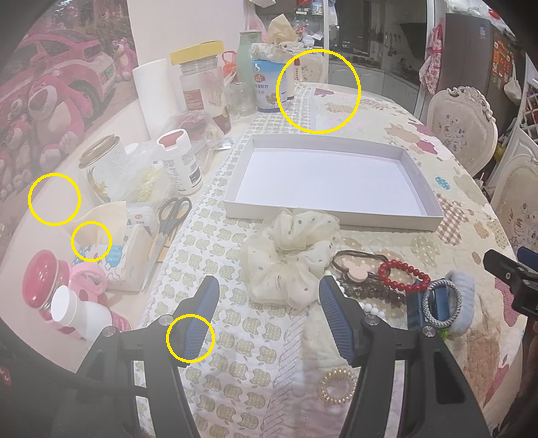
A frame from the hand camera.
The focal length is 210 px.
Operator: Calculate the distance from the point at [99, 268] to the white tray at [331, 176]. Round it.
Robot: 38 centimetres
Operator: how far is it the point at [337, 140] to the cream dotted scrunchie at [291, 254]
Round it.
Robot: 28 centimetres
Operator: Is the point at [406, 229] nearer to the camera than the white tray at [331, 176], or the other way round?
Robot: the point at [406, 229]
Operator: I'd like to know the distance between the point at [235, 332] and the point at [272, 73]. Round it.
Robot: 61 centimetres
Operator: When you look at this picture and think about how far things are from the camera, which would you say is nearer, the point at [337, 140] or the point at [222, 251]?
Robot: the point at [222, 251]
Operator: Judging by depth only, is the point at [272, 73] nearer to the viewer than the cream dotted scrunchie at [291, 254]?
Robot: no
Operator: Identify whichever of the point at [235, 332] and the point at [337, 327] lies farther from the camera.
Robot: the point at [235, 332]
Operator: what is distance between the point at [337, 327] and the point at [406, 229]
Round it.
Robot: 26 centimetres
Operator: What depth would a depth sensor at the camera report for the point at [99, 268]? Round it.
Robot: 18 centimetres
